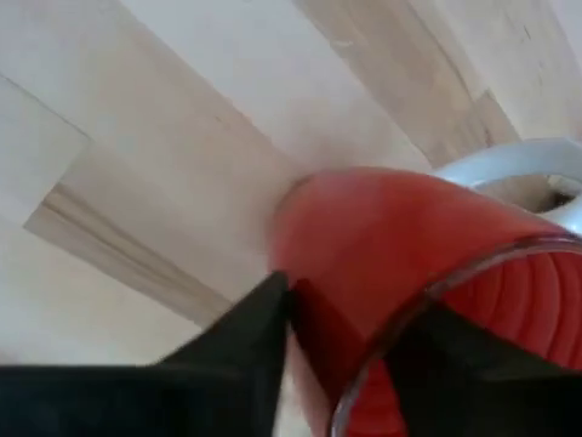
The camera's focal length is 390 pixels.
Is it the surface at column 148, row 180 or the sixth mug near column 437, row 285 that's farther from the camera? surface at column 148, row 180
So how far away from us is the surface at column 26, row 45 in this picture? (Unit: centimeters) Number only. 13.1
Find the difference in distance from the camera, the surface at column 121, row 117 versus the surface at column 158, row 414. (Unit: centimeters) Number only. 10.7
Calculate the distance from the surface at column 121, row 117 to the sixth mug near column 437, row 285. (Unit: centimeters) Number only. 12.8
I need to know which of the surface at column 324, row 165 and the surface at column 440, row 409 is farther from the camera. surface at column 324, row 165
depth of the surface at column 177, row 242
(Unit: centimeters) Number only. 17.8
